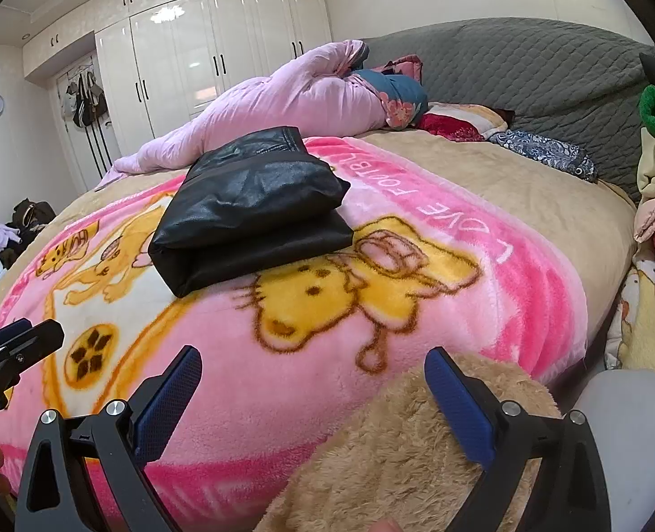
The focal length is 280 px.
**Seen from the camera, which is farther off, the surface at (273, 61) or the bed at pixel (540, 193)?**
The surface at (273, 61).

**If I drew a straight line from the surface at (273, 61) to the surface at (168, 358), how long would it be in cm? Roughly is fine.**
290 cm.

**the surface at (390, 288) further from lens than the surface at (93, 169)
(yes/no)**
No.

**How long would a straight line from the bed at pixel (540, 193) to the surface at (468, 164) be in cm? Roughly is fine.**
20 cm.

**Work out how far the surface at (148, 333) is from the camera's viewpoint. Measure in cm. Roughly is fine.**
22 cm.

**Find out if the surface at (168, 358) is farther than 32 cm from the camera
(yes/no)**
No.

**How far back from the lens is the surface at (468, 164) in cm? Roughly is fine.**
56 cm.

**Distance between the surface at (93, 169) and the surface at (148, 333) please
Measure in cm. Roughly is fine.**
361 cm.

